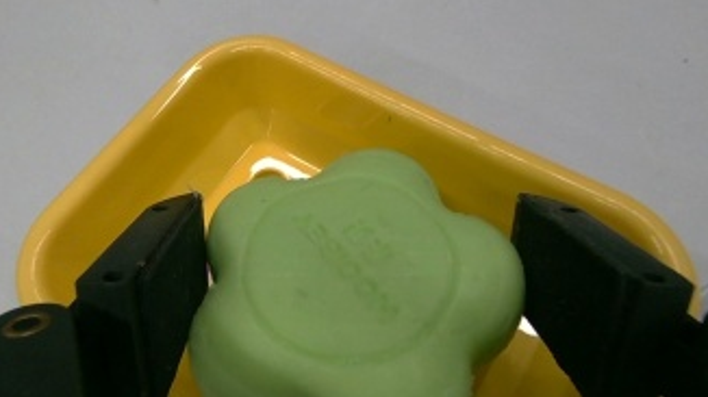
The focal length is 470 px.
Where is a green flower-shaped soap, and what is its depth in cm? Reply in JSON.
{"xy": [357, 300], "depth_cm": 7.4}
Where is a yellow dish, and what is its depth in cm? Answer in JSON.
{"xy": [127, 202], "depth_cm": 12.4}
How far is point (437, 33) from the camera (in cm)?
17.5
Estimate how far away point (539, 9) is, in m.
0.176
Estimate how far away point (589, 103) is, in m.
0.156
